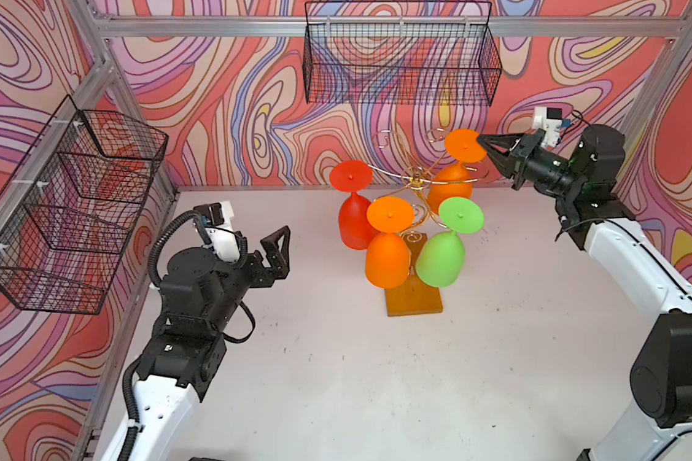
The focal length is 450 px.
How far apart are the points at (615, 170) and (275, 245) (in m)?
0.499
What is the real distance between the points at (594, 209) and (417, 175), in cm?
29.1
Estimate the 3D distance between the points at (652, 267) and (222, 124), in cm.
96.8
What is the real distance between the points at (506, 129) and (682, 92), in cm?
37.5
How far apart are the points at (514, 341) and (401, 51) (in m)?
0.681
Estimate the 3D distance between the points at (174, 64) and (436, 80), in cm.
59.4
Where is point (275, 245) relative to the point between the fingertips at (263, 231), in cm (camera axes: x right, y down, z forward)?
3.7, 1.9, -9.0
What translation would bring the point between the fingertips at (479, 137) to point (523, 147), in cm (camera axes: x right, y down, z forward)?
5.0, 3.2, -7.9
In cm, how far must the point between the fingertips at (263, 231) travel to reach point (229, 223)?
10.9
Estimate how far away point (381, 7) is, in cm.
92.9
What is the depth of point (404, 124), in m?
1.149
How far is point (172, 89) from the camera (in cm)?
104.4
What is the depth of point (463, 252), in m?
0.808
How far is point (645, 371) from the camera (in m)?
0.514
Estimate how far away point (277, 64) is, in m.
1.015
